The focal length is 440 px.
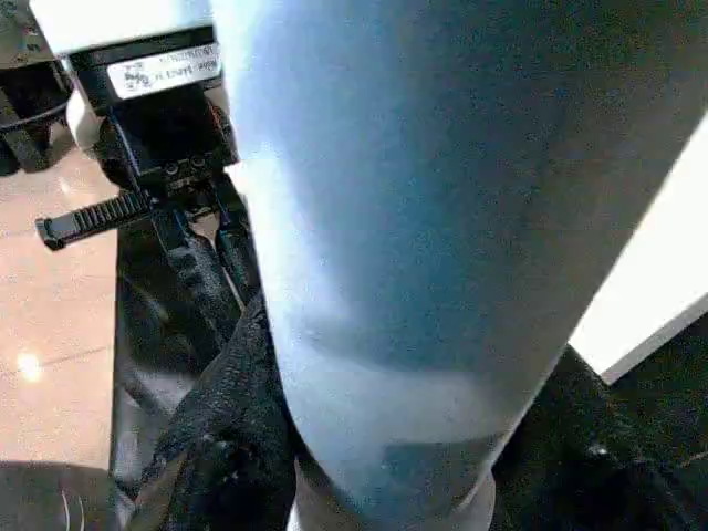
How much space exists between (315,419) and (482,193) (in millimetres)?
48

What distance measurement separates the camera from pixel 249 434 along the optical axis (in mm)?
67

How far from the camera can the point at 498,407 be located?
0.064m

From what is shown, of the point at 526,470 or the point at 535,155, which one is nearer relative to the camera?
the point at 535,155

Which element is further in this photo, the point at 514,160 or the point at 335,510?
the point at 335,510

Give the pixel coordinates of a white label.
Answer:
(165, 69)

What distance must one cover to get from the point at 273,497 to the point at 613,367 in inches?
5.96

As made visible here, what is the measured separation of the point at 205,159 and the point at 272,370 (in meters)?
0.145

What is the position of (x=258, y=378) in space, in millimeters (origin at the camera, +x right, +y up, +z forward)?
(-17, -19, 76)

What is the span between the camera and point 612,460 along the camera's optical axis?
0.064m

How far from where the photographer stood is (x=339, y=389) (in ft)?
0.208

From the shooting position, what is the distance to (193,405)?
2.76 inches

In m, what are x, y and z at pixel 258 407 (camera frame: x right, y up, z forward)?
(-0.016, -0.023, 0.072)

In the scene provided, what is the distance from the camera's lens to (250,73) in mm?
42

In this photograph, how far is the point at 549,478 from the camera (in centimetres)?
7.1

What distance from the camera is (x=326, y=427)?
0.232 feet

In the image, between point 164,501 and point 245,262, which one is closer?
point 164,501

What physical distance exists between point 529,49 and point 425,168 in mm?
12
